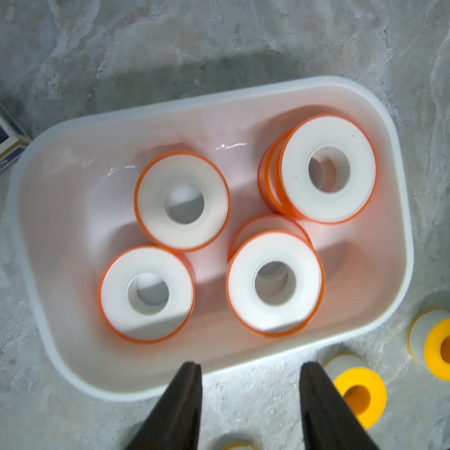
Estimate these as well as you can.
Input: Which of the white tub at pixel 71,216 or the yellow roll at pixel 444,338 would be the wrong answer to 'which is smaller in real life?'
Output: The white tub.
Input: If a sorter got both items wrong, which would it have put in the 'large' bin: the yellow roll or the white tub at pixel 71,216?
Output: The yellow roll.
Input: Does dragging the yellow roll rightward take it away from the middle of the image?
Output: Yes.
